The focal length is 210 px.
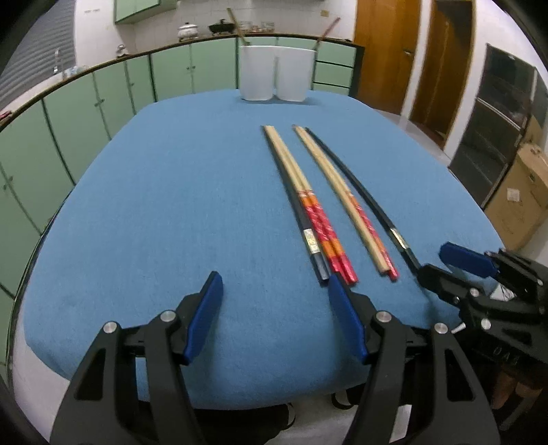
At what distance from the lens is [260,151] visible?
233 millimetres

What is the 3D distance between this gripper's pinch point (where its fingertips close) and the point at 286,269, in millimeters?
9

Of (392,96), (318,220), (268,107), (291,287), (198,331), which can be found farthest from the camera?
(392,96)

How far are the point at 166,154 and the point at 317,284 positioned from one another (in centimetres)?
22.9

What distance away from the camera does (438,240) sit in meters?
0.155

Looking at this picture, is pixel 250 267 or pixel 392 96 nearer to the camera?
pixel 250 267

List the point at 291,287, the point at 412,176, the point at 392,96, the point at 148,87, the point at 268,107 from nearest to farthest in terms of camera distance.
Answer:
1. the point at 291,287
2. the point at 412,176
3. the point at 268,107
4. the point at 148,87
5. the point at 392,96

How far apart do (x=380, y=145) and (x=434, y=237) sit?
0.574ft

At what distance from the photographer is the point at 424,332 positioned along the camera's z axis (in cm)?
6.5

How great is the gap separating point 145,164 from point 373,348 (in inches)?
10.80

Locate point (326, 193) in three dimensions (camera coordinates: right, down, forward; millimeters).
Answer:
(46, -28, 186)

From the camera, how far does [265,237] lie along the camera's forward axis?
0.494 ft

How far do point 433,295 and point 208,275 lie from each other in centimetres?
16.4

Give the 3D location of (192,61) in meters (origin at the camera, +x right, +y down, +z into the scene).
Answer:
(-0.806, -1.591, 1.483)

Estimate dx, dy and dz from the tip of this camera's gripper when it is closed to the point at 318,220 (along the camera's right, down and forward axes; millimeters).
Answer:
(33, -37, 26)

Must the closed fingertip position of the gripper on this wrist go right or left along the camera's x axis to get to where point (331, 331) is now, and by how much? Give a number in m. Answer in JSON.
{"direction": "right", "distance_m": 0.032}

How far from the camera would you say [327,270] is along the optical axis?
13.1cm

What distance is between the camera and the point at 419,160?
26.1 cm

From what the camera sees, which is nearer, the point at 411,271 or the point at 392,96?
the point at 411,271

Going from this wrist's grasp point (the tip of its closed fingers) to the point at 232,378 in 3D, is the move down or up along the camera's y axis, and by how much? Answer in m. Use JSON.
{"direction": "down", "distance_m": 0.046}

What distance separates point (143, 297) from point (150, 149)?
0.219 meters

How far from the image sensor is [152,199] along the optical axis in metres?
0.173

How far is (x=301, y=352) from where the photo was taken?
99 mm

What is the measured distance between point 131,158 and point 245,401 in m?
0.296

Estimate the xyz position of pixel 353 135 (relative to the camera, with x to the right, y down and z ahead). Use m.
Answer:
(0.120, -0.136, 0.287)

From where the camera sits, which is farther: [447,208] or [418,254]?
[447,208]

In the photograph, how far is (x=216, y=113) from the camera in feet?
1.073
